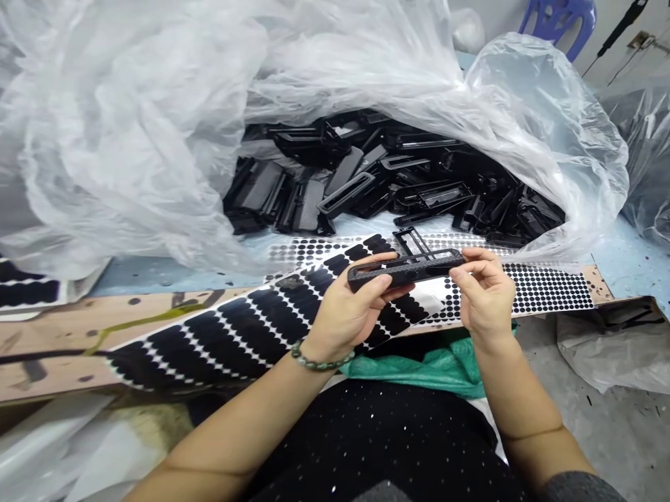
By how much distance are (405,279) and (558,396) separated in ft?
4.55

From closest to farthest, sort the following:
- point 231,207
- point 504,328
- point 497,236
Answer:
point 504,328
point 497,236
point 231,207

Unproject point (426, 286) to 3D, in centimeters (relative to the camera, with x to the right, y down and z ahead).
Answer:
(14.2, 8.1, 36.6)

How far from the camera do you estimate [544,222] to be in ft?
1.14

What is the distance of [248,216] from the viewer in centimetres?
49.1

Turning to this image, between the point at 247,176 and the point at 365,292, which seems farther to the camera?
the point at 247,176

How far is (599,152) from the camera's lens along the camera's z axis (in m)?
0.30

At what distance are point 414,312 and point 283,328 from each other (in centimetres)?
19.2

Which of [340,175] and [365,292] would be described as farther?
[340,175]

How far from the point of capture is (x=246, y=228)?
49.6 cm

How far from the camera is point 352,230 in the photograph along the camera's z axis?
0.47 meters

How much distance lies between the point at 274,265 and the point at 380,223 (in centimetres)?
20.0

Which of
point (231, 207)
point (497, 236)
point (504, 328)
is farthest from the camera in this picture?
point (231, 207)

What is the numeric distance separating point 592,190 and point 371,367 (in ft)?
2.21

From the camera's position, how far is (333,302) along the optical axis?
0.814 ft

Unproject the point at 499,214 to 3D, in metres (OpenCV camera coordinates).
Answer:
(0.304, -0.101, 0.372)

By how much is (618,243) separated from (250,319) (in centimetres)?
81.1

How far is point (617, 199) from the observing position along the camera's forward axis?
283 millimetres

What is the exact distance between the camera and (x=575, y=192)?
31.6 centimetres

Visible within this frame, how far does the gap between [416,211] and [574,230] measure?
331mm

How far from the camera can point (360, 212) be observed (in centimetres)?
47.0

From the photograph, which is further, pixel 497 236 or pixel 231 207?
pixel 231 207

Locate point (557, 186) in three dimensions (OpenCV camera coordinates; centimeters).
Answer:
(42.8, -18.7, 32.8)
